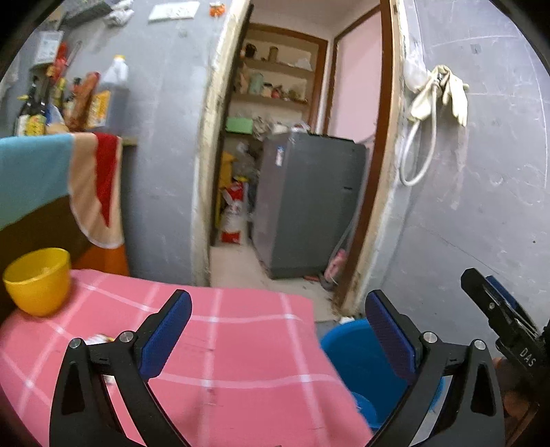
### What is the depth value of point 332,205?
Maybe 1.158 meters.

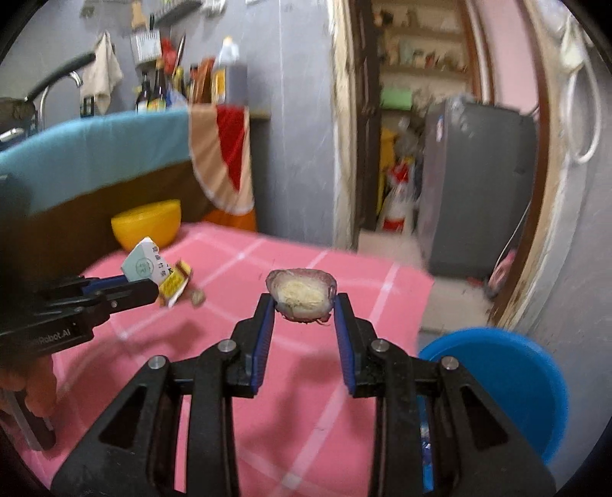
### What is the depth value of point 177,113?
Maybe 0.358 meters.

